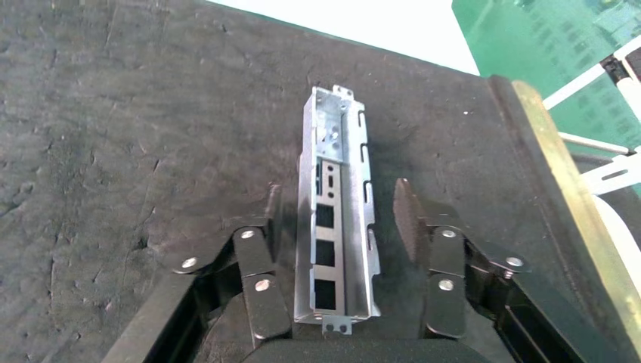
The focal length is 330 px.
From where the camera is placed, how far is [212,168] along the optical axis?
0.527ft

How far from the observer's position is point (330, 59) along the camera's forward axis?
0.237 metres

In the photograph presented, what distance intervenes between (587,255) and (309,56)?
0.265m

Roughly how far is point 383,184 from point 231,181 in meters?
0.096

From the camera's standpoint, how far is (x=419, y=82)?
0.902ft

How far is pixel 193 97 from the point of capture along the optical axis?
0.173m

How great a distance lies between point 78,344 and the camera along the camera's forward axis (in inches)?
4.43

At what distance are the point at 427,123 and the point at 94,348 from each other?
240 mm

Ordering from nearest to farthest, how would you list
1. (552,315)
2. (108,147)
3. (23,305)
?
(552,315) < (23,305) < (108,147)

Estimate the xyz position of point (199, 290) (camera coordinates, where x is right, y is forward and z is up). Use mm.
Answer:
(-36, 98, -31)

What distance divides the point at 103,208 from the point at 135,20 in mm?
109

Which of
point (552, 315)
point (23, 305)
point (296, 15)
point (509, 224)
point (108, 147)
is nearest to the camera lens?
point (552, 315)

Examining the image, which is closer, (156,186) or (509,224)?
(156,186)

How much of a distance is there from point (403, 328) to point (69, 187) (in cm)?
16.7

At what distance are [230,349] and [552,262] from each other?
0.241 metres

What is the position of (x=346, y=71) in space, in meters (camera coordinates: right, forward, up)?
(0.018, 0.239, 0.083)

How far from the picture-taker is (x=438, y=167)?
0.240 meters

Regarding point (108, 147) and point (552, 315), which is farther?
point (108, 147)

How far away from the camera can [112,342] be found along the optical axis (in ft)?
0.382

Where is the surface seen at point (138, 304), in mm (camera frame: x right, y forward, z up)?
(-69, 123, -45)

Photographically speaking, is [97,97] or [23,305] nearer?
[23,305]

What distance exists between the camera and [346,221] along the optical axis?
16.8cm

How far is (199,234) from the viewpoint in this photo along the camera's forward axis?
0.144 m
